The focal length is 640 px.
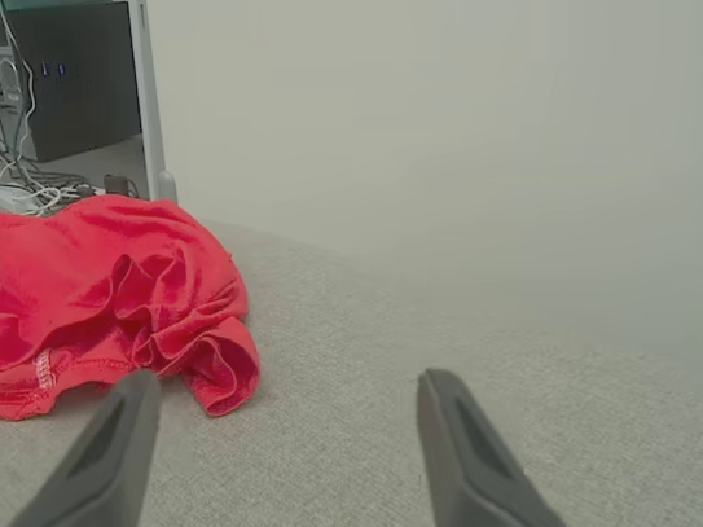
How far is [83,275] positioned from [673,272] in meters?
0.54

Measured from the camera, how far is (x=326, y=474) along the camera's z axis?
24.4cm

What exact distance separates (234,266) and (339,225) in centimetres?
48.5

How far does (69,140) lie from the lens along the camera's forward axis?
81.65 inches

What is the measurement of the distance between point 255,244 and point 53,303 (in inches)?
7.93

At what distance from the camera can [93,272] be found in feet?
1.23

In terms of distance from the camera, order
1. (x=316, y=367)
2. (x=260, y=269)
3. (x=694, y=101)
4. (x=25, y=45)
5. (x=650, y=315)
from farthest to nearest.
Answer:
(x=25, y=45) → (x=650, y=315) → (x=694, y=101) → (x=260, y=269) → (x=316, y=367)

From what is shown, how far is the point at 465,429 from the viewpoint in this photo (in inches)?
3.58

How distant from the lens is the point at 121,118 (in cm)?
227.8

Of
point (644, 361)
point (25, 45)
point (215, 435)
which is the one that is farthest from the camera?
point (25, 45)

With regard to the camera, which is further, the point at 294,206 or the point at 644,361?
the point at 294,206

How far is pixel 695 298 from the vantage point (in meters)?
0.64

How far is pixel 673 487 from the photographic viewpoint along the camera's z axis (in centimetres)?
25.2

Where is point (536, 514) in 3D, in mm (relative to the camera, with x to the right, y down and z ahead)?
(22, 30, 76)

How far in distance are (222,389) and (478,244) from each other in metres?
0.53

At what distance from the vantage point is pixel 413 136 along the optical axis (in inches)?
30.37

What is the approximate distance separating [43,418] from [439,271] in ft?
1.94

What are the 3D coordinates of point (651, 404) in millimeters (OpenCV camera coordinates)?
(140, 67, 311)

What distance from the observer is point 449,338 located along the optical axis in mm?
362

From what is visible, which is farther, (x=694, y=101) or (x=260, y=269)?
(x=694, y=101)

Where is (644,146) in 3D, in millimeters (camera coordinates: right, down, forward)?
(262, -103, 625)

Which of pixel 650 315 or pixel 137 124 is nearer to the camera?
pixel 650 315

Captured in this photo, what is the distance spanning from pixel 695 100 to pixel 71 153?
1933mm
